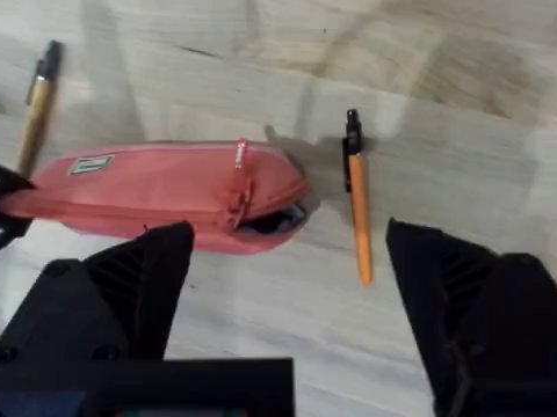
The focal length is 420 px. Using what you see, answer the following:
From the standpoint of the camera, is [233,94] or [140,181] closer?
[140,181]

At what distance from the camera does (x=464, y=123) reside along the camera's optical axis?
0.993ft

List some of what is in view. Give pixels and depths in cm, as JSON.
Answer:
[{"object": "pouch", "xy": [153, 190], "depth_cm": 29.7}, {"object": "orange pen", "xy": [357, 198], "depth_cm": 33.0}]

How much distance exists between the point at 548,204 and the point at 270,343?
0.863 feet

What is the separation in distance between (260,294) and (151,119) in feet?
0.59

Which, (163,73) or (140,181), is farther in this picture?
(163,73)

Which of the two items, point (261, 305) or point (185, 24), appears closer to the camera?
point (185, 24)

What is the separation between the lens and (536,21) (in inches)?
10.76

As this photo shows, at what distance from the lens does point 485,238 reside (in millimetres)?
326

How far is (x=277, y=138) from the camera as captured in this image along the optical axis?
338 millimetres

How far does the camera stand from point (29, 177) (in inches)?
15.97

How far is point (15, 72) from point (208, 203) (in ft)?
0.76

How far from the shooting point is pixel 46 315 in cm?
12.0

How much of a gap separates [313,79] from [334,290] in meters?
0.18

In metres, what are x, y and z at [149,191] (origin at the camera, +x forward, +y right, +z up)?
(0.297, -0.090, 0.012)

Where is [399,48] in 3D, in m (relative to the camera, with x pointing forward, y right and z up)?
(0.297, 0.086, 0.114)

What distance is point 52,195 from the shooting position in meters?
0.30

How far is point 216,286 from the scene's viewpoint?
1.309ft
